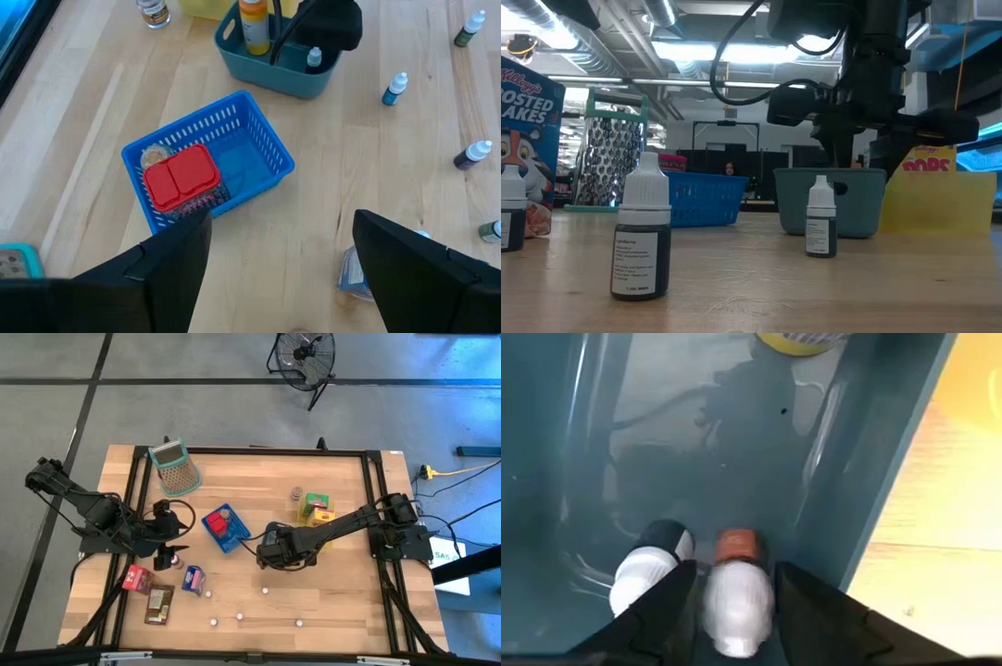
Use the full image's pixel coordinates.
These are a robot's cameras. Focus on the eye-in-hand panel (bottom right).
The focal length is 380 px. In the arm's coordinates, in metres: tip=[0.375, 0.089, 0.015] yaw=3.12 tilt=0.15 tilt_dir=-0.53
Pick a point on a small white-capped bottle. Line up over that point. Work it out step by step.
Small white-capped bottle: pixel (738, 603)
Going straight down, the gripper lands at: (741, 579)
Error right in the image ≈ 0.001 m
Error up in the image ≈ 0.002 m
Image right, in the arm's axes = (cos(yaw), sin(yaw)) = (cos(3.12), sin(3.12)) = (-1.000, 0.022)
Image up, in the arm's axes = (-sin(yaw), cos(yaw)) = (-0.022, -1.000)
Move = error right × image right + error up × image up = 0.001 × (-1.000, 0.022) + 0.002 × (-0.022, -1.000) = (-0.001, -0.002) m
Goal = tip + move = (0.375, 0.089) + (-0.001, -0.002) = (0.374, 0.087) m
Length of the move = √((-0.001)² + (-0.002)²) = 0.002 m
Lined up before moving (within 0.02 m)? 0.002 < 0.02, so yes
